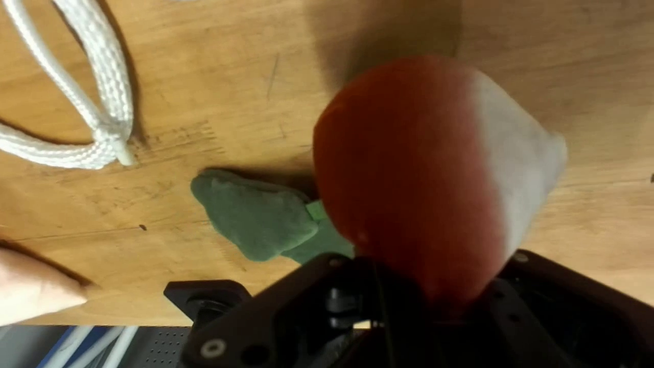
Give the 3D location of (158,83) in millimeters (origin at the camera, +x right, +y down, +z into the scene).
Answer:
(-82, -49, 180)

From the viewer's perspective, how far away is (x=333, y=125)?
0.121m

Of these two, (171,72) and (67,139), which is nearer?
(171,72)

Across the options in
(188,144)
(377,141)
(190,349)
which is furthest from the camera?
(188,144)

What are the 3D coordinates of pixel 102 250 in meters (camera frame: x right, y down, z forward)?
(-0.185, 0.052, 0.308)

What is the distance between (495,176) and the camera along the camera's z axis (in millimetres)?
100

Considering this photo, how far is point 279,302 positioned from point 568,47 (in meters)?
0.138

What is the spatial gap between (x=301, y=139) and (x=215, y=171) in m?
0.059

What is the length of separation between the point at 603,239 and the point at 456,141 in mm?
166

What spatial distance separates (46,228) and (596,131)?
36.9 cm

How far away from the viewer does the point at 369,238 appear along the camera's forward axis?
0.111m

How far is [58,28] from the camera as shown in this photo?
0.169 metres

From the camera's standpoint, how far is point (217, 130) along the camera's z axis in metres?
0.195

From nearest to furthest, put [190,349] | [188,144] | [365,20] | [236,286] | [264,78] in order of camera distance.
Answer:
[190,349] → [365,20] → [264,78] → [188,144] → [236,286]

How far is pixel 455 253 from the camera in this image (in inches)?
3.82

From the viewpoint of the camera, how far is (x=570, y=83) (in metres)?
0.149

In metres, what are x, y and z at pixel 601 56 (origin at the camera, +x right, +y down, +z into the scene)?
(0.102, -0.049, 0.140)

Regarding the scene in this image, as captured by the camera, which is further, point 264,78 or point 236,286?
point 236,286

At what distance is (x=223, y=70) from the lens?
0.556 ft

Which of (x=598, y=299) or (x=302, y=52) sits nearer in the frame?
(x=598, y=299)

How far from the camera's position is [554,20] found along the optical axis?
0.134 meters

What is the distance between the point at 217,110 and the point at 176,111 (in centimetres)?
2.3
